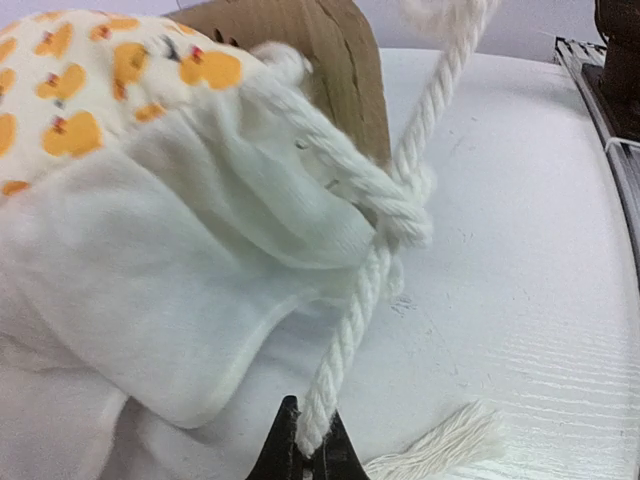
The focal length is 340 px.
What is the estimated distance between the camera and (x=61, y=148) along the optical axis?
2.50 inches

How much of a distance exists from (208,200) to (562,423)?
0.544 ft

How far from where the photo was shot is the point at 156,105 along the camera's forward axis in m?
0.067

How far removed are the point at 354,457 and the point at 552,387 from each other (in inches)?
4.68

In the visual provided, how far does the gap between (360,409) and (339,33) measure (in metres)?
0.147

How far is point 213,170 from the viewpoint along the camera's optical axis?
76mm

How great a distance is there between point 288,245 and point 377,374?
89 millimetres

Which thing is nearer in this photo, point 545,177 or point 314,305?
point 314,305

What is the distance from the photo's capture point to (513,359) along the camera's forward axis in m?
0.135

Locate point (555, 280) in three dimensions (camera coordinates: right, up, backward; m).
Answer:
(0.136, -0.025, -0.156)

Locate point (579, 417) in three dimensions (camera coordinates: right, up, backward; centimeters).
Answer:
(12.0, -8.2, -10.5)

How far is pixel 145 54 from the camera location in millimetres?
68

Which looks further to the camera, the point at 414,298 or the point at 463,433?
the point at 414,298

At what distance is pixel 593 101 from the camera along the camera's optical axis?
0.264 m

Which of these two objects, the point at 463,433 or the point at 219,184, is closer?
the point at 219,184

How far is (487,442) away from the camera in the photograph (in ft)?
0.370

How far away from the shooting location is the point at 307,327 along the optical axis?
17.3 centimetres

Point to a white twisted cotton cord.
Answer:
(349, 320)
